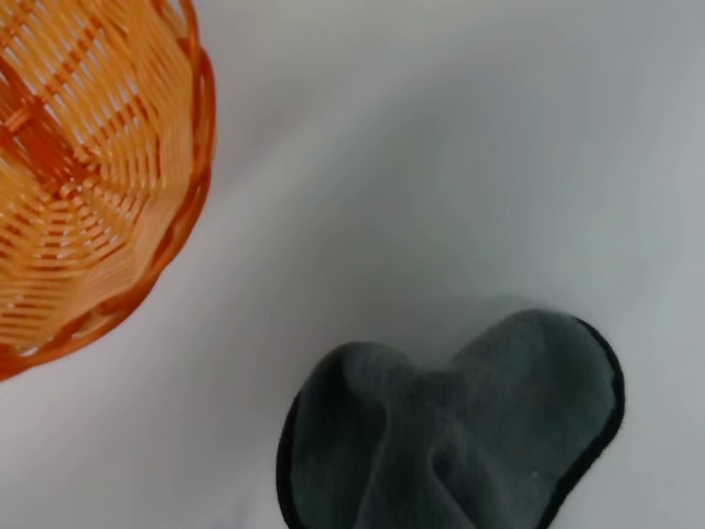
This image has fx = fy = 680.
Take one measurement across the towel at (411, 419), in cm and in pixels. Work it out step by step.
Real size: about 15.9 cm
Edges: (286, 419), (621, 419)
Size in pixels = 621 - 286 = 335 px
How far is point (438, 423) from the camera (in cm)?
23.3
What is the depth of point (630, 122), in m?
0.35
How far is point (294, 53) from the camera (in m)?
0.35
